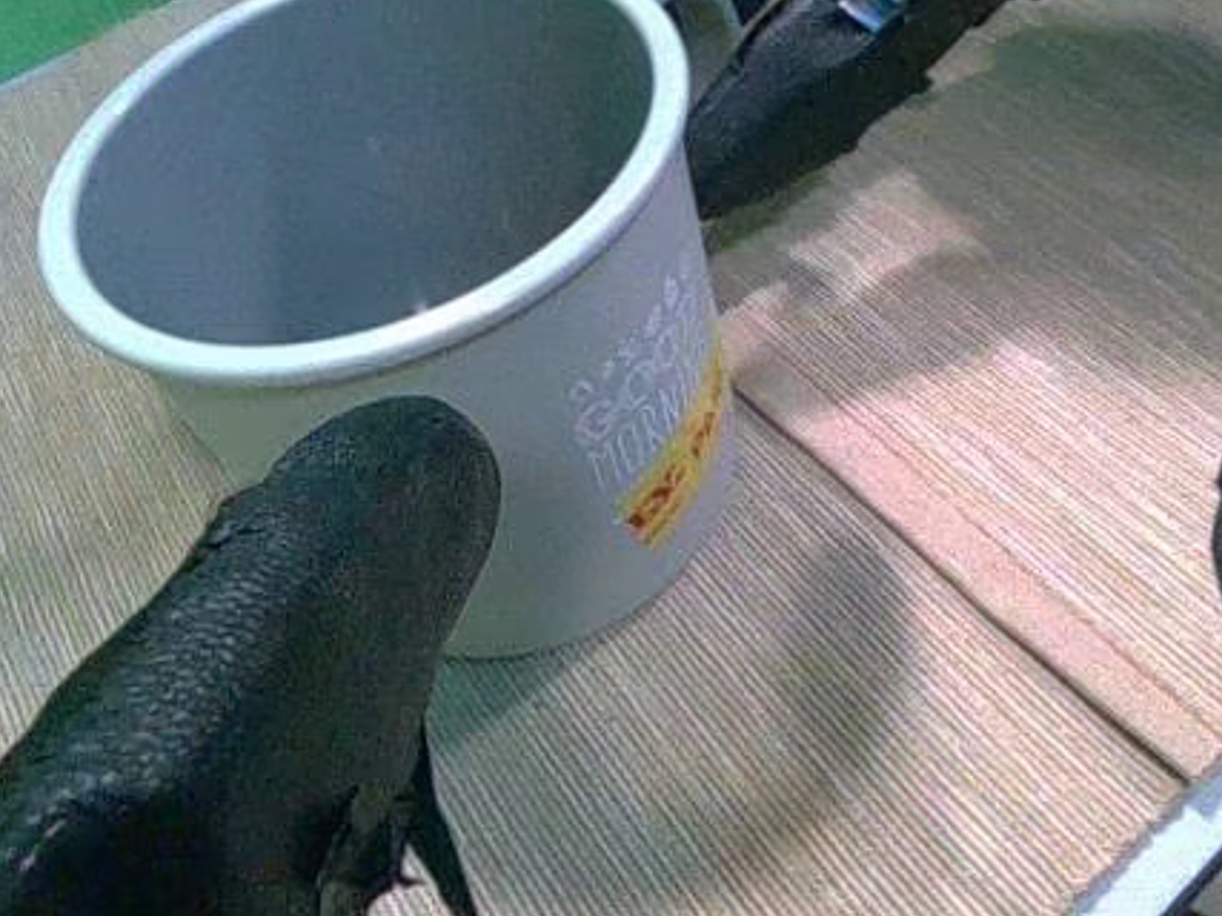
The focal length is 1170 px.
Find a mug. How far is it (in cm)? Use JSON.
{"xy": [396, 178], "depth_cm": 18.6}
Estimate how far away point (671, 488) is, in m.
0.17
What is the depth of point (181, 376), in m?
0.12
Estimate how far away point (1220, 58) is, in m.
0.27
